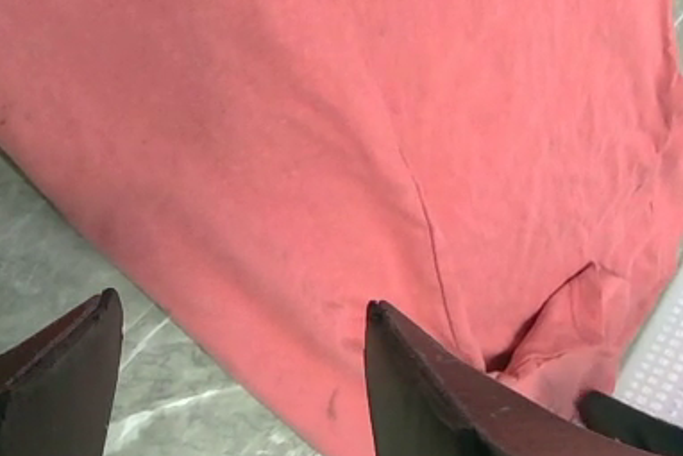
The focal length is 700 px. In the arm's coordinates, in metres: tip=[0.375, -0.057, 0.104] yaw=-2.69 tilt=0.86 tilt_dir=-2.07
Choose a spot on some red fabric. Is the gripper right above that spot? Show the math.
Red fabric: at (333, 54)
Where the gripper would land: (47, 198)
Gap right in the picture ≈ 0.116 m
Gap up in the picture ≈ 0.029 m
Picture right, in the arm's axes = (cos(yaw), sin(yaw)) = (cos(-2.69), sin(-2.69)) = (-0.900, -0.436)
Picture up, in the arm's axes = (-sin(yaw), cos(yaw)) = (0.436, -0.900)
Move = gap right · picture right + gap up · picture up = 0.116 · (-0.900, -0.436) + 0.029 · (0.436, -0.900) = (-0.092, -0.077) m
New position = tip + move = (0.375, -0.057) + (-0.092, -0.077) = (0.283, -0.134) m
Length of the move = √((-0.092)² + (-0.077)²) = 0.120 m
Lined up (within 0.02 m)? 0.120 ≥ 0.02, so no
